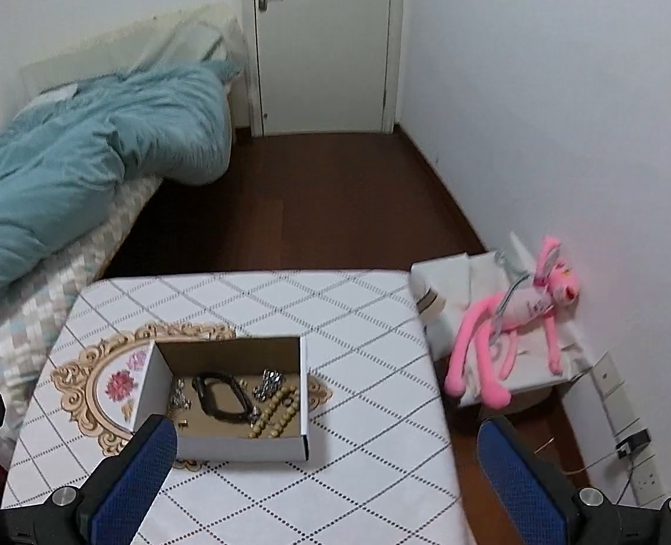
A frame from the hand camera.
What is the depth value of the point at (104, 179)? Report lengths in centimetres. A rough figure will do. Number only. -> 64
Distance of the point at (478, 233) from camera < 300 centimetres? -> Yes
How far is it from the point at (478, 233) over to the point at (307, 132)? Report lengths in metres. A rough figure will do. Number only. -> 1.46
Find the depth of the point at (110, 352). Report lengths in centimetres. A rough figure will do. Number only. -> 44
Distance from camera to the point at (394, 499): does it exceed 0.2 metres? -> Yes
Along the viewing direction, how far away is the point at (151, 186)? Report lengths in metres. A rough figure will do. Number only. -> 0.92
